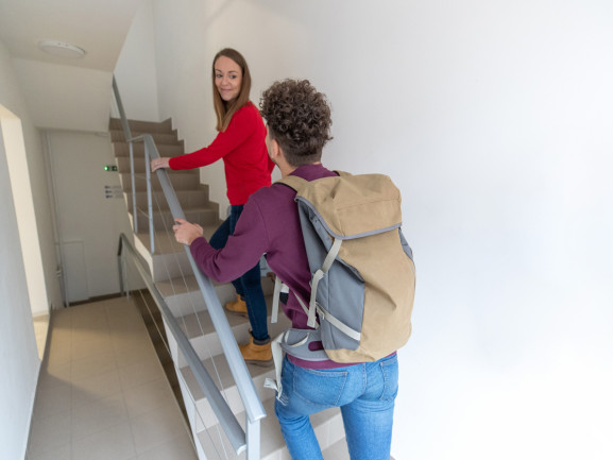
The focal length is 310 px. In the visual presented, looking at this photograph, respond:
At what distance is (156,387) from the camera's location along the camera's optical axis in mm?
2441

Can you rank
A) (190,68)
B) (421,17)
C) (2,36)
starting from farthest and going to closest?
(190,68)
(2,36)
(421,17)

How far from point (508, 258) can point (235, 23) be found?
108 inches

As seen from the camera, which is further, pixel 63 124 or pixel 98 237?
pixel 98 237

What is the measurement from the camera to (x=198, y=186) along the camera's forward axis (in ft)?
11.9

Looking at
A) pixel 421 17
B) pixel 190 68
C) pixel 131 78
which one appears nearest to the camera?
pixel 421 17

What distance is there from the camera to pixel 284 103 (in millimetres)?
871

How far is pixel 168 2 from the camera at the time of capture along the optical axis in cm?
408

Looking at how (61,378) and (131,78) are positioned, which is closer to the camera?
(61,378)

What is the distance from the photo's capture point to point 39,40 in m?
2.33

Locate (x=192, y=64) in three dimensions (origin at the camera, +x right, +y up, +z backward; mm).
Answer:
(-1321, 1919, -3535)

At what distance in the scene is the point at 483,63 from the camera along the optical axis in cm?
115

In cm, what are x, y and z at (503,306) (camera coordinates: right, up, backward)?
(73, -28, -118)

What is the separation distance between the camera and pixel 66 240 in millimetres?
5022

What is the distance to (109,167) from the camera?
5.22 m

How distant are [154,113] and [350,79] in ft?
14.7

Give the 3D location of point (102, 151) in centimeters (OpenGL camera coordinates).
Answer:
(-346, 133, -510)

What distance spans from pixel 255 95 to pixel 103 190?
4.21 meters

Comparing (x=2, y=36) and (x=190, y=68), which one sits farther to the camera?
(x=190, y=68)

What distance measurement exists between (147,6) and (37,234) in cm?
376

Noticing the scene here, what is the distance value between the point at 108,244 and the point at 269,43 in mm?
4870

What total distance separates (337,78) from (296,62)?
44 centimetres

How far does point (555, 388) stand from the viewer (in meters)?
1.08
